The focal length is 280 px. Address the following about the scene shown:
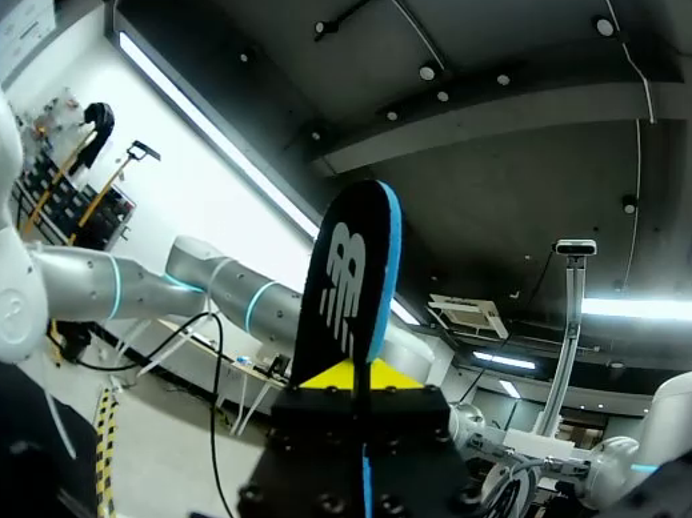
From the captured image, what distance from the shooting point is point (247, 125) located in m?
2.656

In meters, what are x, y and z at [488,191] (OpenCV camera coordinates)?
(1.436, -0.693, 2.528)

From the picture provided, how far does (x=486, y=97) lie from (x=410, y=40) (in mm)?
747

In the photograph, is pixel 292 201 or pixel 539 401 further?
pixel 539 401

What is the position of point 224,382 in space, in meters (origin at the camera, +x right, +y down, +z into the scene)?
(-1.485, 1.494, 2.948)

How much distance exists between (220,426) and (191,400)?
0.487 metres

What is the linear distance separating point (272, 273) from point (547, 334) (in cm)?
426.8

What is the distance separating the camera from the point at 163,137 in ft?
7.902

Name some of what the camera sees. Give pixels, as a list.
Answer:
- insole (347, 272)

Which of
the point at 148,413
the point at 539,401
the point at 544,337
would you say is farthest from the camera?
the point at 539,401

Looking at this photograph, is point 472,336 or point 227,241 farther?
point 472,336

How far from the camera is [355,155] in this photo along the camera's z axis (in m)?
2.628

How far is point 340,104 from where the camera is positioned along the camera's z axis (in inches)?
99.39

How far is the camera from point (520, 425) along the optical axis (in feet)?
13.940

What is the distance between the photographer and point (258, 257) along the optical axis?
10.466 ft

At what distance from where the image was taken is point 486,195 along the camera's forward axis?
258.7cm

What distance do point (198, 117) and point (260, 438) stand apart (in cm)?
366.8

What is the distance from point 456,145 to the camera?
7.576 feet
